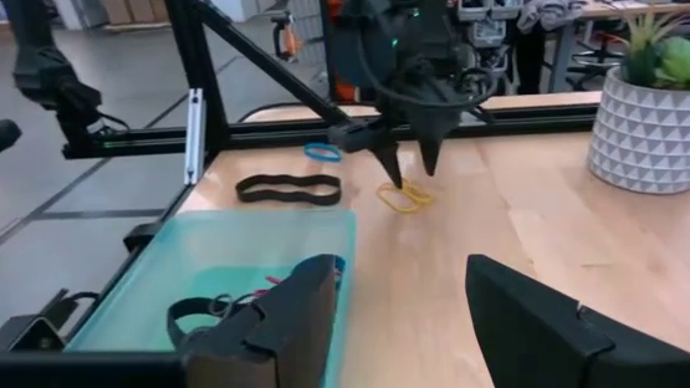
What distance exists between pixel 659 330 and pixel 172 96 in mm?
3508

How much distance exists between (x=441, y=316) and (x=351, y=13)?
0.891 ft

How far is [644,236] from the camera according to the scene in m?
0.41

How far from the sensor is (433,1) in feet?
1.19

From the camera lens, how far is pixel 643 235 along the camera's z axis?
1.336 ft

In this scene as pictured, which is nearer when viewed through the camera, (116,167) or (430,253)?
(430,253)

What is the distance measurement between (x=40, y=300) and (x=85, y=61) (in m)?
3.87

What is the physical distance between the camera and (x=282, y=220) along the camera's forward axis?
1.338 ft

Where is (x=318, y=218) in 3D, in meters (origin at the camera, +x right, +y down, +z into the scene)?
(-0.025, 0.024, 0.400)

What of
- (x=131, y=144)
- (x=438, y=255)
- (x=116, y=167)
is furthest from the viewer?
(x=116, y=167)

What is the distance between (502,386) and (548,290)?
0.075 feet

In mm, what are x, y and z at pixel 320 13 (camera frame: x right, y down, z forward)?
(-141, -1047, 2356)

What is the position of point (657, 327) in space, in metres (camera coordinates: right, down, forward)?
(0.254, 0.109, 0.314)

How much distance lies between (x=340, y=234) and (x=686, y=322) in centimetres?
30.3

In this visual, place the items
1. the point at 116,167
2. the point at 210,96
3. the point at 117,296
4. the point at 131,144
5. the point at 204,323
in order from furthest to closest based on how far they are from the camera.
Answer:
1. the point at 116,167
2. the point at 131,144
3. the point at 210,96
4. the point at 204,323
5. the point at 117,296

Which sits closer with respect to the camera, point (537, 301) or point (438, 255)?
point (537, 301)

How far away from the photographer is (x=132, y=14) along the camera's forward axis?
5361 millimetres

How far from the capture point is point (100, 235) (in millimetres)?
1938

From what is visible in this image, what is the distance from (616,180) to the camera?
0.48 metres

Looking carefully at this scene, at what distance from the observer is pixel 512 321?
79 mm

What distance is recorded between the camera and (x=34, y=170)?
104.73 inches

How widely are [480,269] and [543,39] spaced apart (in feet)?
7.78

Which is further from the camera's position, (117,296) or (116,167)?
(116,167)
